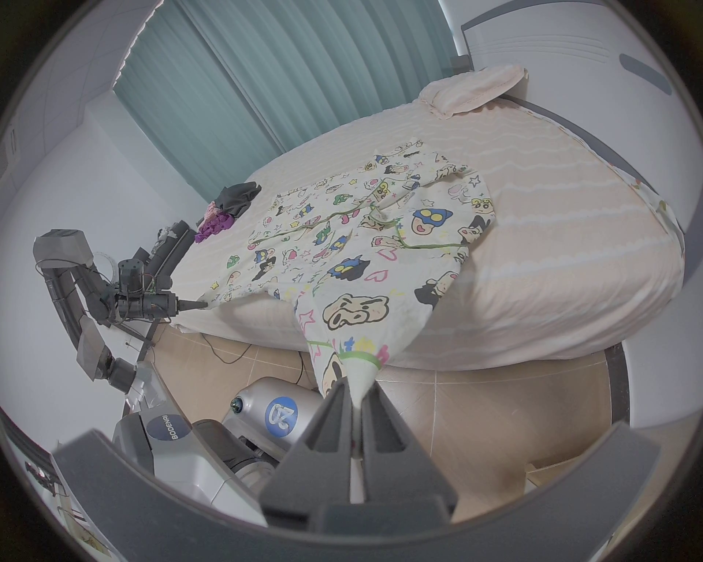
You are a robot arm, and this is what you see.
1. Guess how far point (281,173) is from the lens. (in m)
~0.913 m
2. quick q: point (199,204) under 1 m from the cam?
no
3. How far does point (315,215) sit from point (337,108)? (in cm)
~152.2 cm
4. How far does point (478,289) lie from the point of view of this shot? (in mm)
~198 mm
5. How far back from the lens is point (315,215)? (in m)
~0.429 m
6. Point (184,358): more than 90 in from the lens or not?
no
